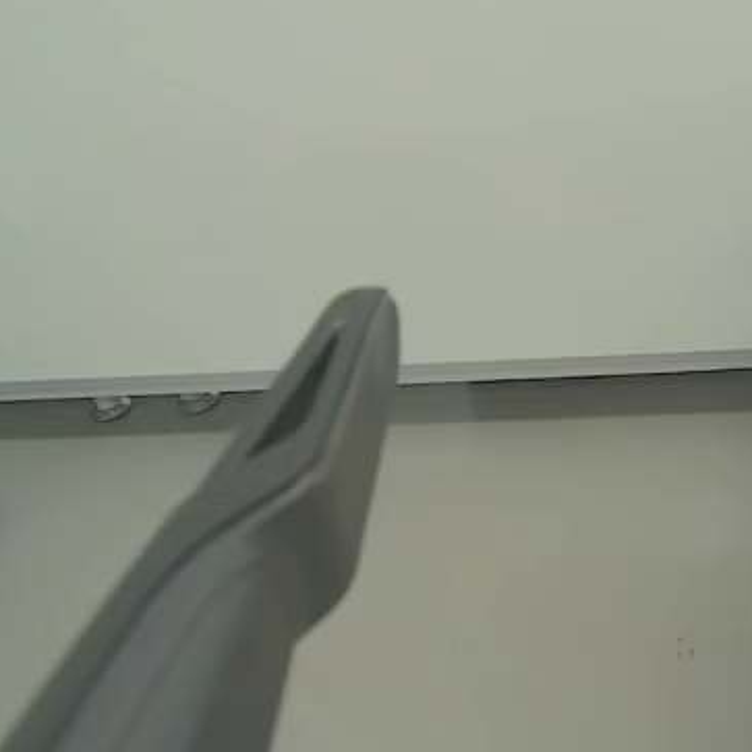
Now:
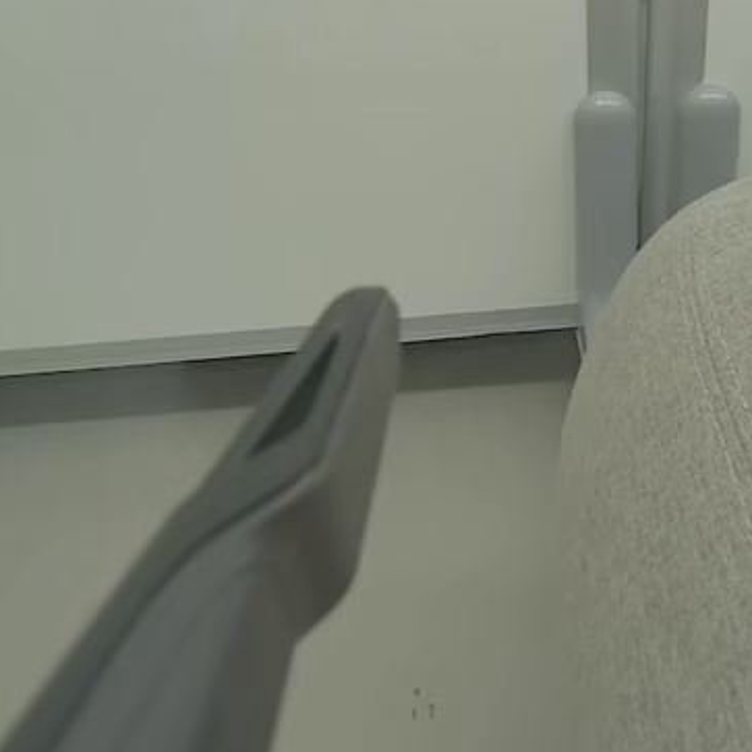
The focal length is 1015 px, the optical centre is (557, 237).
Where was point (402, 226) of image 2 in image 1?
[660, 281]
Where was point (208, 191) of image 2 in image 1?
[514, 250]
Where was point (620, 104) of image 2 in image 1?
out of view
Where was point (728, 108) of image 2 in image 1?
out of view
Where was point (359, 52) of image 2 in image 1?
[637, 147]
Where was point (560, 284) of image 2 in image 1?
out of view
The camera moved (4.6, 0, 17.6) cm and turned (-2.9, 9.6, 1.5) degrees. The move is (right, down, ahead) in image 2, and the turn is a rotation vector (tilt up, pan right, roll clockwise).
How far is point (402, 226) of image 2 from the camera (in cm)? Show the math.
Same point in image 1: (660, 281)
Lens distortion: small
Corrected for the turn = (660, 281) rotated by (2.9, -9.6, -1.5) degrees = (490, 229)
Shift in x = 490 − 402 = 88 px
Pixels from centre = 490 − 557 = -67 px
Depth = (focal length × move right − pixels from centre × move ahead) ÷ shift = (1015 × 4.6 − (-67) × 17.6) ÷ 88 = (4669 − (-1179.2)) ÷ 88 = 5848.2 ÷ 88 = 66.5 cm
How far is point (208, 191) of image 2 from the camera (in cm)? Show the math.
Same point in image 1: (514, 250)
Lens distortion: small
Corrected for the turn = (514, 250) rotated by (2.9, -9.6, -1.5) degrees = (340, 202)
Shift in x = 340 − 208 = 132 px
Pixels from centre = 340 − 557 = -217 px
Depth = (focal length × move right − pixels from centre × move ahead) ÷ shift = (1015 × 4.6 − (-217) × 17.6) ÷ 132 = (4669 − (-3819.2)) ÷ 132 = 8488.2 ÷ 132 = 64.3 cm
